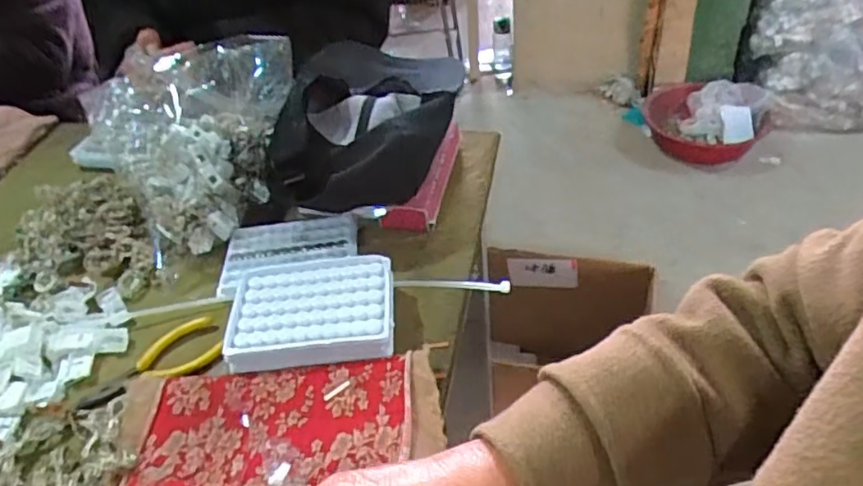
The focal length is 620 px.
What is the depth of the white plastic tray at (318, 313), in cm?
51.0
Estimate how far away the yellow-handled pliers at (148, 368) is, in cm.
50.1
